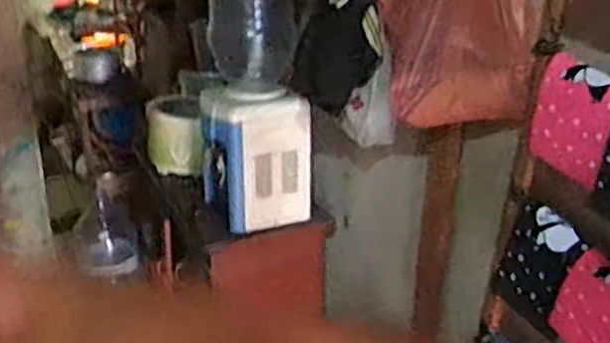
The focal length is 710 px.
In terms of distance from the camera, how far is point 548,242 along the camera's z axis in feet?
3.740

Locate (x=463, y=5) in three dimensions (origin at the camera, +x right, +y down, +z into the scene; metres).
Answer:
(0.283, -0.295, 1.266)

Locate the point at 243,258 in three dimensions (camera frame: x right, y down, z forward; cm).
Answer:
(-17.6, 25.1, 201.9)

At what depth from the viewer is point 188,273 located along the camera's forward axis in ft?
7.159

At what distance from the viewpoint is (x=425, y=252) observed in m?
1.668

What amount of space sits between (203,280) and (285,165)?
0.433 metres

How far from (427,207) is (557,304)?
0.508 m

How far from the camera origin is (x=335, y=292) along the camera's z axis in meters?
2.175

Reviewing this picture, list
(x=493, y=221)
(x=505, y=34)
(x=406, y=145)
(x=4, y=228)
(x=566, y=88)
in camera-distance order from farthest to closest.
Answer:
1. (x=406, y=145)
2. (x=493, y=221)
3. (x=505, y=34)
4. (x=566, y=88)
5. (x=4, y=228)

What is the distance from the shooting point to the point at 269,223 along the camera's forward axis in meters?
1.980

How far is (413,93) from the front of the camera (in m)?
1.440

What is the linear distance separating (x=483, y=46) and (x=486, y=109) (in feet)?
0.380

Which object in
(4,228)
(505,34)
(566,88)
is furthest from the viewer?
(505,34)

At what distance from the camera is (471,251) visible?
1.525 meters

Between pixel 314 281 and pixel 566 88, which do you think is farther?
pixel 314 281

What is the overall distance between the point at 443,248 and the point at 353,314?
61.7 centimetres

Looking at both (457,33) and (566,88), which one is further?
(457,33)

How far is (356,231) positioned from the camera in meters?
2.056

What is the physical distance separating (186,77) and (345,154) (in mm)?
929

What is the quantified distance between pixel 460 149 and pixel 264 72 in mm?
813

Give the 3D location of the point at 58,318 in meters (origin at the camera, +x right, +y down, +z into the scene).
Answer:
(-0.099, 0.059, 0.282)

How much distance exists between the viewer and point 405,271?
1.967m

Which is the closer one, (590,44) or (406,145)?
(590,44)
